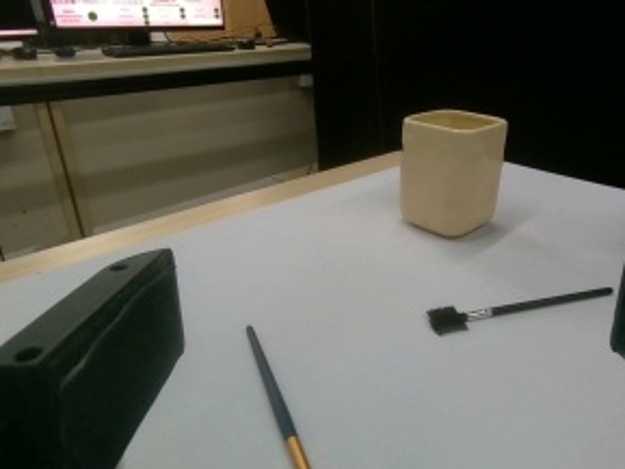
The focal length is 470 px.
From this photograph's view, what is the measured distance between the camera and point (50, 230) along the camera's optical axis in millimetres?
1451

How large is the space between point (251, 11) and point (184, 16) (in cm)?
56.5

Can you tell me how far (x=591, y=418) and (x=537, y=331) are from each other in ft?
0.26

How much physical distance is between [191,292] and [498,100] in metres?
1.09

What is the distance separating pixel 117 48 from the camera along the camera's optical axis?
63.60 inches

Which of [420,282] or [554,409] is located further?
[420,282]

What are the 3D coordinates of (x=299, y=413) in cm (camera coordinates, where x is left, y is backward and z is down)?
(0.7, -26.9, 10.2)

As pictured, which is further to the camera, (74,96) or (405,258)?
(74,96)

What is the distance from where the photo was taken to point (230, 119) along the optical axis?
68.20 inches

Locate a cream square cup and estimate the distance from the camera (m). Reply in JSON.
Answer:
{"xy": [453, 171], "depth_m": 0.426}

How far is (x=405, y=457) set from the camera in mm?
238

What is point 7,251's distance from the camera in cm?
139.0

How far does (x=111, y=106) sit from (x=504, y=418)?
1.48 metres

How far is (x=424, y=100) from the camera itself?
1.44 metres

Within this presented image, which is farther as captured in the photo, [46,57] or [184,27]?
[184,27]

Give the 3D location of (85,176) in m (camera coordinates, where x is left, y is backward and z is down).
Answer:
(0.682, -1.474, -0.176)

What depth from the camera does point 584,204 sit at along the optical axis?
533mm

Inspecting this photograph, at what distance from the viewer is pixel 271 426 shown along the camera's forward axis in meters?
0.26
